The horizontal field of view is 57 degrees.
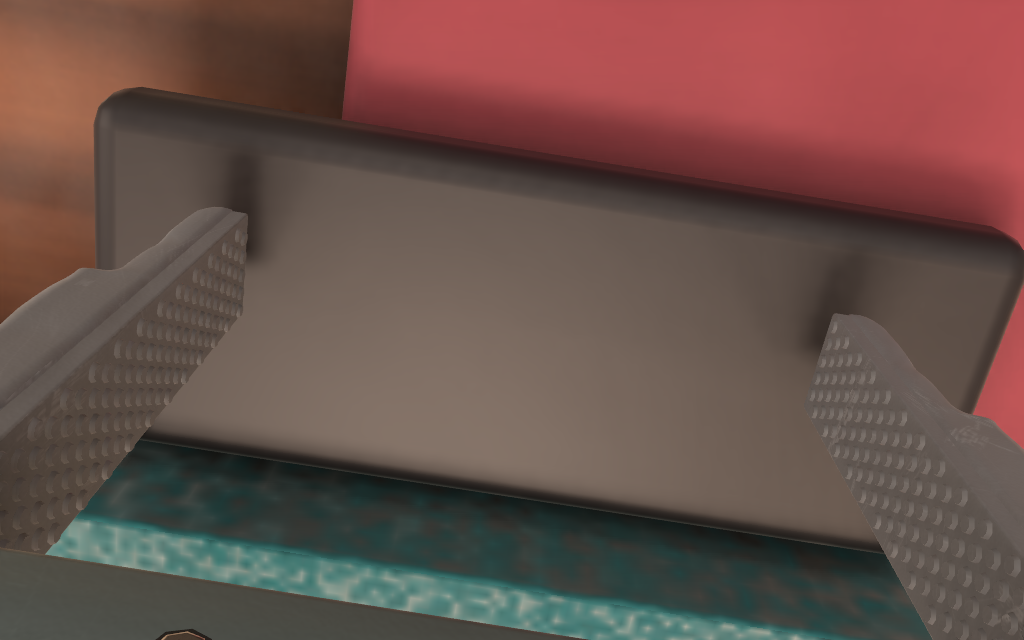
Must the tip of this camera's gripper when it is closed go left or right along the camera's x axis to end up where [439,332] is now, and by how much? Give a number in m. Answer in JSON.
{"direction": "left", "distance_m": 0.022}

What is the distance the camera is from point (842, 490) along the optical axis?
0.237 m

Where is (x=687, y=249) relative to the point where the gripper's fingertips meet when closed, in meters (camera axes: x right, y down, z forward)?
(0.035, -0.015, 0.006)

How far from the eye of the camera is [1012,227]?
232 millimetres

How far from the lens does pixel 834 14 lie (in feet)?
0.704

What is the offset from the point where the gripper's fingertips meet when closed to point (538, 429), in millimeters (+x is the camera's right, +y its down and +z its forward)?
(2, 29, 25)

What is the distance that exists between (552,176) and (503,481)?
0.080 m

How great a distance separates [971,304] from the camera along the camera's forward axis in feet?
0.711

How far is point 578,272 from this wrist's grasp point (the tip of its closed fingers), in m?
0.017

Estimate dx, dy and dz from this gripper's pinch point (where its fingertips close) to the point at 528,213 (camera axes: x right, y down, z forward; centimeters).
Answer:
(-0.1, -2.3, 0.4)

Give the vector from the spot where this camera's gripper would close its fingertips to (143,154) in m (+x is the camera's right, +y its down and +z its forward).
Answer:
(-0.088, -0.036, 0.002)

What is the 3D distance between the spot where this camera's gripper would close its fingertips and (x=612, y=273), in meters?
0.022

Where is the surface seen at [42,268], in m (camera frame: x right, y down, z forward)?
(-0.139, -0.015, 0.277)

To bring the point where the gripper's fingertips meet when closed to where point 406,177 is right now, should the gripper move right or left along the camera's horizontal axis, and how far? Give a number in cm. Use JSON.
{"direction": "left", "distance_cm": 2.9}

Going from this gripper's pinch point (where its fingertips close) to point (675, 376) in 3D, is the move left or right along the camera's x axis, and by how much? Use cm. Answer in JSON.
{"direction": "right", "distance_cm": 3.5}

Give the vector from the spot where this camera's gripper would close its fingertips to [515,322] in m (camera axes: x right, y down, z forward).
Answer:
(-0.004, 0.002, 0.014)

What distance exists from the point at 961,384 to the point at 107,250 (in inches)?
8.10

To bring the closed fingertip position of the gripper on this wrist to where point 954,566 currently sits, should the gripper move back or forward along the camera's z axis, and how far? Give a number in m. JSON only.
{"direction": "back", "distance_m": 0.068}

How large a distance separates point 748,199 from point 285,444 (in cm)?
12.8

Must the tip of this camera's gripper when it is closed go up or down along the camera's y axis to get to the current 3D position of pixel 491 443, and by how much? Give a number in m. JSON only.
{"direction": "down", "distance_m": 0.033}
